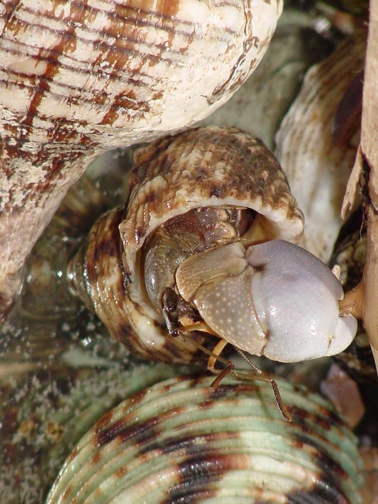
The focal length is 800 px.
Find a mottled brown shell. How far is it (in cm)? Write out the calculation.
Position in the image: (161, 201)
Endpoints: (98, 316), (252, 136)
Size in pixels = sqrt((252 - 98)^2 + (316 - 136)^2) = 237 px
Actual size ≈ 2.2 cm
Distance from the camera = focal length * actual size / size in pixels = 800 * 2.2 / 237 = 7.4 cm
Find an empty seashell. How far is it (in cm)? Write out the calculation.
Position in the image: (323, 141)
Endpoints: (309, 250), (356, 32)
Size in pixels = sqrt((356 - 309)^2 + (250 - 32)^2) = 223 px
Actual size ≈ 2.4 cm
Distance from the camera = focal length * actual size / size in pixels = 800 * 2.4 / 223 = 8.6 cm
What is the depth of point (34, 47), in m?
0.06
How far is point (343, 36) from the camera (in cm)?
8.9
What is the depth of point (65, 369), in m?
0.08
